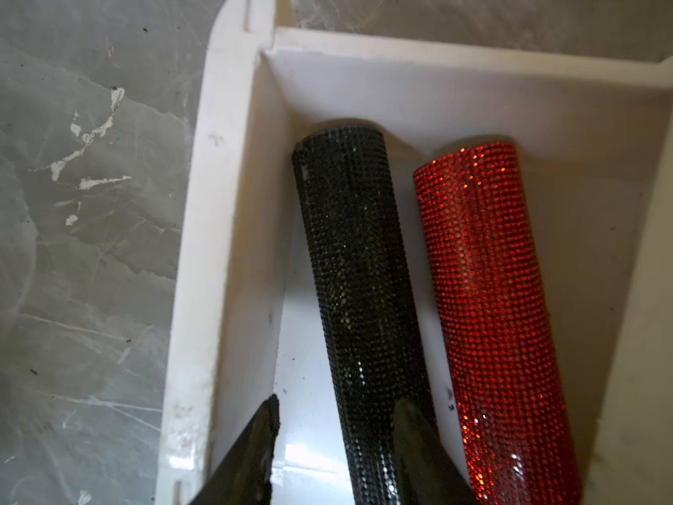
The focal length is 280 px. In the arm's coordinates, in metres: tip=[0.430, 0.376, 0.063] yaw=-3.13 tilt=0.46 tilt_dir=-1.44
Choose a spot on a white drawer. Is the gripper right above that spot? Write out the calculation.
White drawer: at (226, 183)
Where the gripper would land: (333, 400)
Offset right in the image ≈ -0.029 m
Offset up in the image ≈ 0.068 m
Image right, in the arm's axes = (cos(yaw), sin(yaw)) = (cos(-3.13), sin(-3.13)) = (-1.000, -0.012)
Image up, in the arm's axes = (-sin(yaw), cos(yaw)) = (0.012, -1.000)
Move = offset right * image right + offset up * image up = -0.029 * (-1.000, -0.012) + 0.068 * (0.012, -1.000) = (0.030, -0.068) m
Goal = tip + move = (0.430, 0.376) + (0.030, -0.068) = (0.460, 0.308) m
Length of the move = sqrt(0.030^2 + (-0.068)^2) = 0.074 m
Lined up (within 0.02 m)? 0.074 >= 0.02, so no
